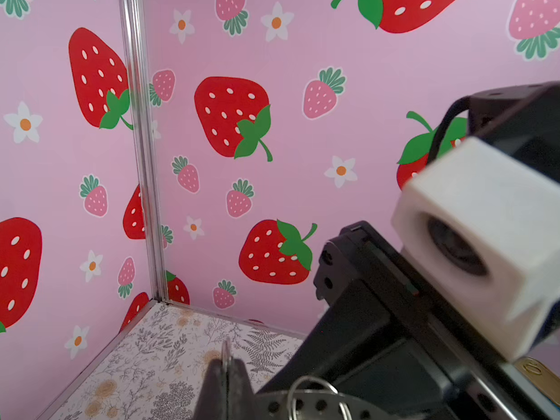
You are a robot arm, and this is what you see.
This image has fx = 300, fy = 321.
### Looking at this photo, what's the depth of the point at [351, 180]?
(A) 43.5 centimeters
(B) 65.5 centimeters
(B)

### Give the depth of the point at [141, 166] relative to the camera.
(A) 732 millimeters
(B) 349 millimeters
(A)

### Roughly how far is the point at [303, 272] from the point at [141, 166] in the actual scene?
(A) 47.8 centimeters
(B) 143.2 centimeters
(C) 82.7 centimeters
(A)

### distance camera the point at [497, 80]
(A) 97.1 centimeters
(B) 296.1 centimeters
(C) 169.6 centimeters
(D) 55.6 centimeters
(D)

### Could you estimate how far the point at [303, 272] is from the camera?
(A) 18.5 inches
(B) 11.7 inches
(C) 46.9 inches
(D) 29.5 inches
(D)

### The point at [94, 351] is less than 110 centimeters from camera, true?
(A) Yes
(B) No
(A)

